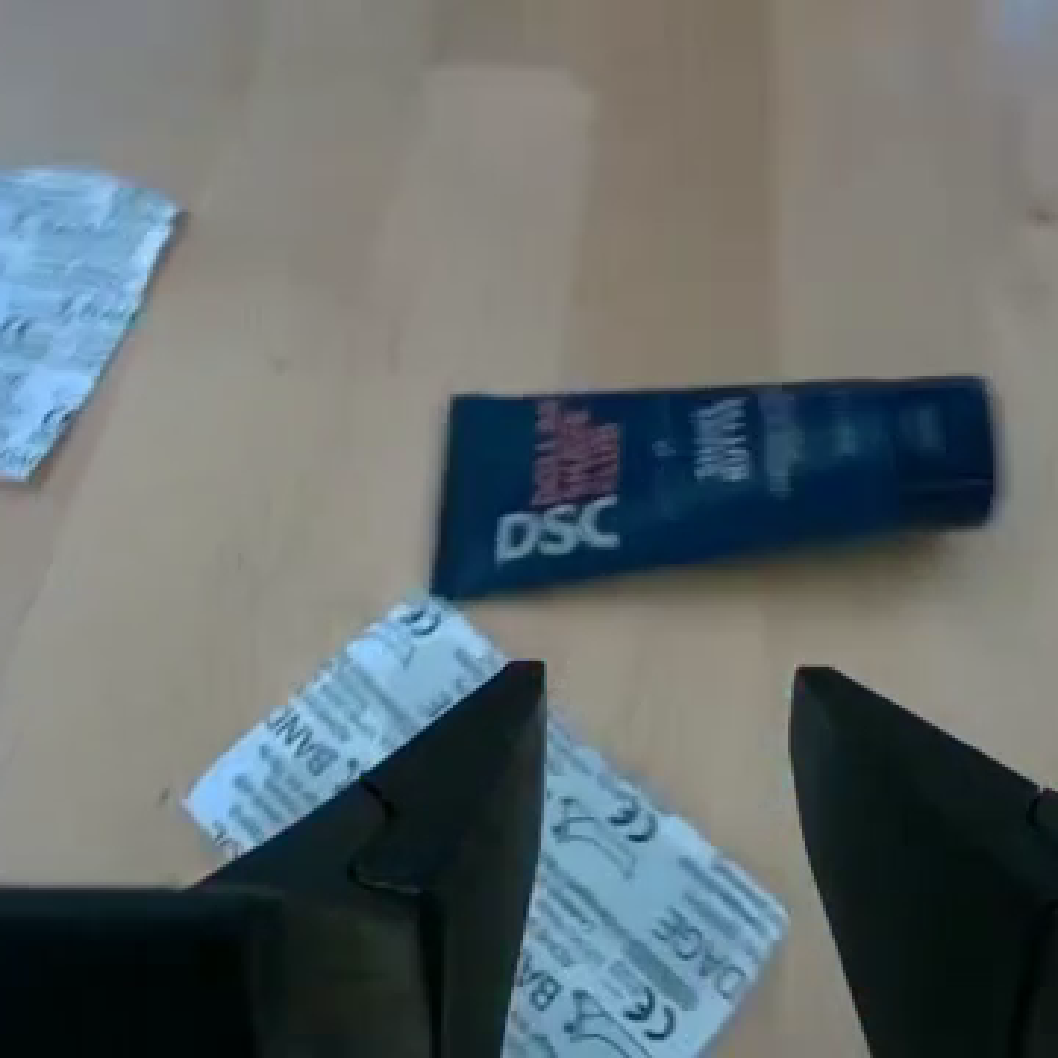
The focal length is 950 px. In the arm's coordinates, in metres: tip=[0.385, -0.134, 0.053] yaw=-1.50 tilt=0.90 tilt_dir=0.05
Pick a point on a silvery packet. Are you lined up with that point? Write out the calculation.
Silvery packet: at (633, 903)
Where the gripper would land if lowered vertically: (631, 833)
Error right in the image ≈ 0.000 m
Error up in the image ≈ -0.011 m
Image right, in the arm's axes = (cos(yaw), sin(yaw)) = (cos(-1.50), sin(-1.50)) = (0.071, -0.997)
Image up, in the arm's axes = (-sin(yaw), cos(yaw)) = (0.997, 0.071)
Move = error right × image right + error up × image up = 0.000 × (0.071, -0.997) + (-0.011) × (0.997, 0.071) = (-0.011, -0.001) m
Goal = tip + move = (0.385, -0.134) + (-0.011, -0.001) = (0.374, -0.135) m
Length of the move = √((-0.011)² + (-0.001)²) = 0.011 m
Lined up (within 0.02 m)? 0.011 < 0.02, so yes
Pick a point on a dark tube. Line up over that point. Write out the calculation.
Dark tube: at (718, 486)
Where the gripper would land if lowered vertically: (631, 833)
Error right in the image ≈ 0.016 m
Error up in the image ≈ 0.056 m
Image right, in the arm's axes = (cos(yaw), sin(yaw)) = (cos(-1.50), sin(-1.50)) = (0.071, -0.997)
Image up, in the arm's axes = (-sin(yaw), cos(yaw)) = (0.997, 0.071)
Move = error right × image right + error up × image up = 0.016 × (0.071, -0.997) + 0.056 × (0.997, 0.071) = (0.057, -0.012) m
Goal = tip + move = (0.385, -0.134) + (0.057, -0.012) = (0.442, -0.146) m
Length of the move = √(0.057² + (-0.012)²) = 0.058 m
Lined up to begin with (within 0.02 m)? 0.058 ≥ 0.02, so no
